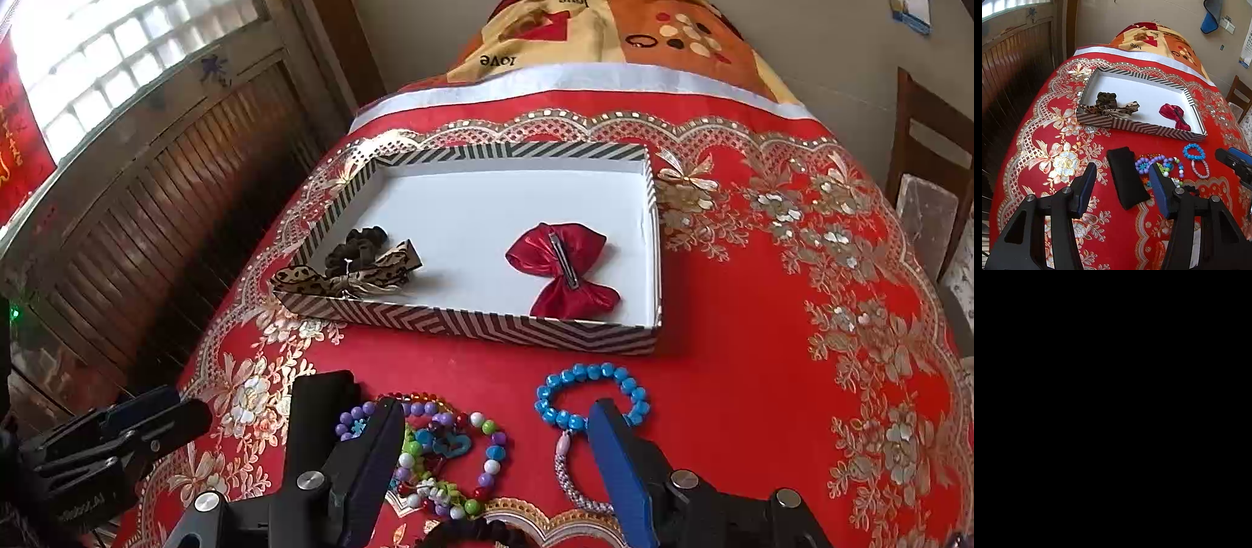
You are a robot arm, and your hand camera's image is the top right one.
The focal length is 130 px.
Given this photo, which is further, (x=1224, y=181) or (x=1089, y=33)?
(x=1089, y=33)

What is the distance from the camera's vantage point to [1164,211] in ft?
0.220

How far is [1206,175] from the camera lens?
0.815ft

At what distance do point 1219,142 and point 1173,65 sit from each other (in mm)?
370

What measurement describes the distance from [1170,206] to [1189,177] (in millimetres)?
224

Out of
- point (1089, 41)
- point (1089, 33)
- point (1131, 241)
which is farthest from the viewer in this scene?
point (1089, 41)

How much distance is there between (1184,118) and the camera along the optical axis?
35.0 cm

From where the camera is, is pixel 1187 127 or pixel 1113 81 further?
pixel 1113 81

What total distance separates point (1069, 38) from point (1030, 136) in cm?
68.3

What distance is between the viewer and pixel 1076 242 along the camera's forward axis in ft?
0.485

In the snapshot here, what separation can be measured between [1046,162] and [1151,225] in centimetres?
22.8

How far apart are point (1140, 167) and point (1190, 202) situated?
16.9 cm

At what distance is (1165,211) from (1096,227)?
0.529ft

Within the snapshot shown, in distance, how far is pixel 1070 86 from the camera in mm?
360

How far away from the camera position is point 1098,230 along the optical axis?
0.167 m

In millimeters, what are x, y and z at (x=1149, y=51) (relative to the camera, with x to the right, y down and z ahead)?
(140, -365, 463)

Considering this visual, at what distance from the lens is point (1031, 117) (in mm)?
276

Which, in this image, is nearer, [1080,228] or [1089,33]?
[1080,228]

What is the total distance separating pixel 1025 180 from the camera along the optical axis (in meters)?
0.191

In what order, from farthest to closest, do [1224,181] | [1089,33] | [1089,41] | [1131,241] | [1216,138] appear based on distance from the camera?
[1089,41], [1089,33], [1216,138], [1224,181], [1131,241]

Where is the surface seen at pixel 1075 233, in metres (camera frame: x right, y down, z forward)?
(-0.070, 0.161, 0.157)

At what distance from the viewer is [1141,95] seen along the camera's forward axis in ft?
1.239

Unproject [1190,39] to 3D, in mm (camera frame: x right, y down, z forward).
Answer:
(478, -638, 569)
